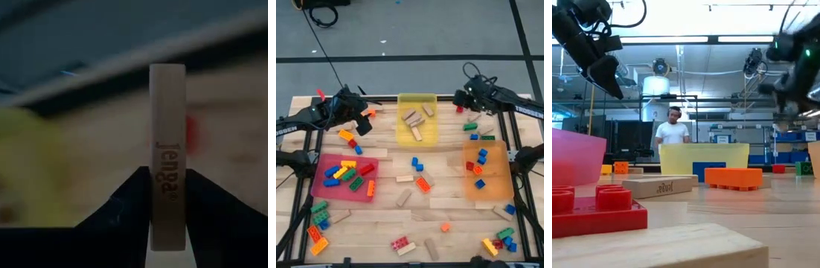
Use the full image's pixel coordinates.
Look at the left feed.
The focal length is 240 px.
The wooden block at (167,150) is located 0.018 metres from the end effector's fingertips.
